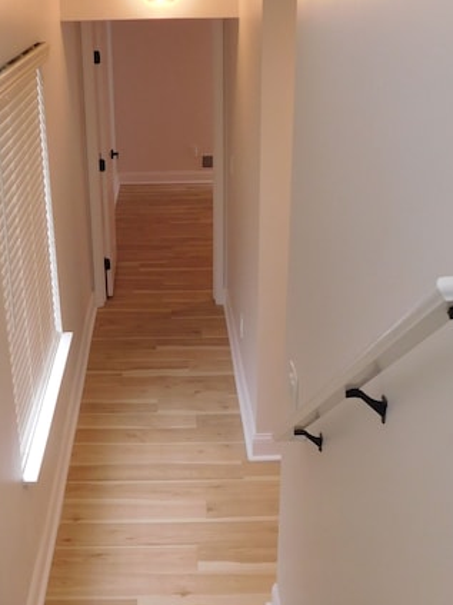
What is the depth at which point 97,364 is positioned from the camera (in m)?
5.52

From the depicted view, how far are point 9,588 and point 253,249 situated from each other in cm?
206

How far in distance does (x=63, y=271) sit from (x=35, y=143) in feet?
3.48

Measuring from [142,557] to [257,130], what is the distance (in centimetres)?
202

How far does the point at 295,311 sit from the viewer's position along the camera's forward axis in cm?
279

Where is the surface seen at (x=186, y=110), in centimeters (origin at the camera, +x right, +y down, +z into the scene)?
(-40, -191, 849)

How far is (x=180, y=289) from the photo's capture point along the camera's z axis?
658cm

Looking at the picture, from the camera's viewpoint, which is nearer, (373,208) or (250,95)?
(373,208)

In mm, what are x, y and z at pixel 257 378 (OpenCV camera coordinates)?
(156, 380, 4468)

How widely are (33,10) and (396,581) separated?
286 cm

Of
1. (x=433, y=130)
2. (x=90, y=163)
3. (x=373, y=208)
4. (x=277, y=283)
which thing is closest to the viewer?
(x=433, y=130)

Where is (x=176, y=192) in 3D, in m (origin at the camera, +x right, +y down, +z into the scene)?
(-0.51, -1.12, 8.66)

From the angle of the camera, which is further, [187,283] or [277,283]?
[187,283]

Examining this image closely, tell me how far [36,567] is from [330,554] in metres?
1.74

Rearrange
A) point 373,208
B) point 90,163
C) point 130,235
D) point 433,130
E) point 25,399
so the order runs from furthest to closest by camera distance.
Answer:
point 130,235 → point 90,163 → point 25,399 → point 373,208 → point 433,130

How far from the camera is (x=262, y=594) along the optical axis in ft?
12.6

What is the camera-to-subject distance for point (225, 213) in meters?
6.09

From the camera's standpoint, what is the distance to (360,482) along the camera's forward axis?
1.97 meters

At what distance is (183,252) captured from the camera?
7224mm

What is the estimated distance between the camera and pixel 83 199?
5.70m

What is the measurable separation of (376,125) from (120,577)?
2825 mm

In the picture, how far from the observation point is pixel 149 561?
3984mm

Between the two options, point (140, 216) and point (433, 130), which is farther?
point (140, 216)
